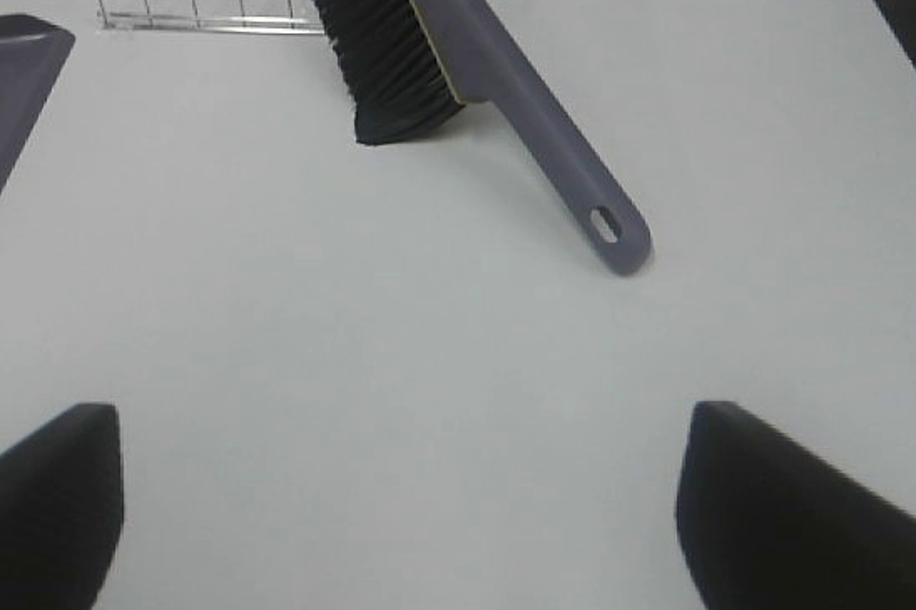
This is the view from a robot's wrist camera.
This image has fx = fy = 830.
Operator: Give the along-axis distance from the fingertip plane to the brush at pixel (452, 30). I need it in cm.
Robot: Around 40 cm forward.
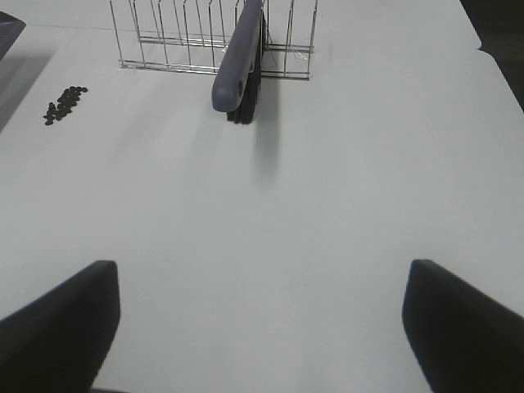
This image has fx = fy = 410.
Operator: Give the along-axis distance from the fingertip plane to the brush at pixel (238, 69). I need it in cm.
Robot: Around 34 cm forward.
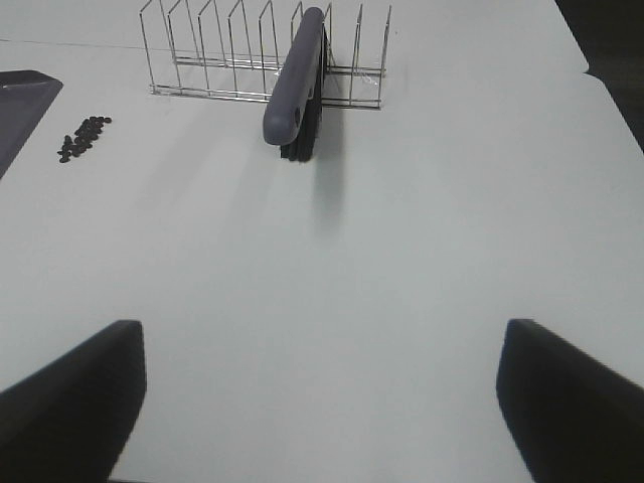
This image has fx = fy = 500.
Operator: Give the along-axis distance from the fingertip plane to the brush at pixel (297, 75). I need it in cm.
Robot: Around 38 cm forward.
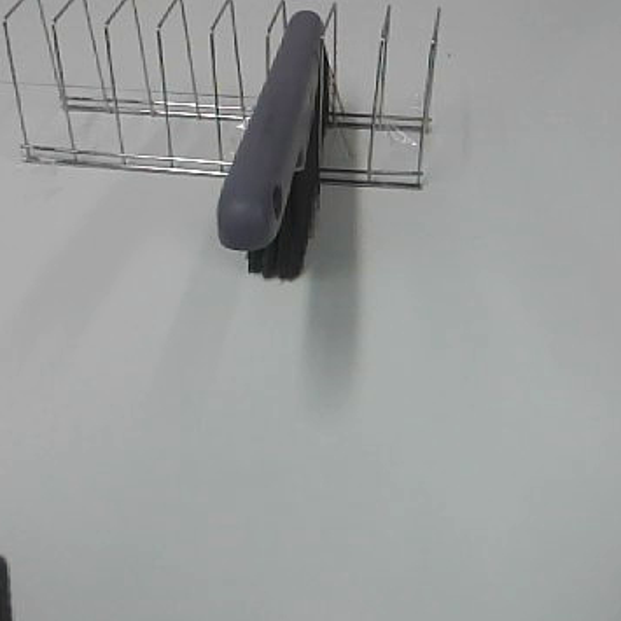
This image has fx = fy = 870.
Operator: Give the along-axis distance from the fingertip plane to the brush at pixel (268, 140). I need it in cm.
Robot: Around 36 cm forward.
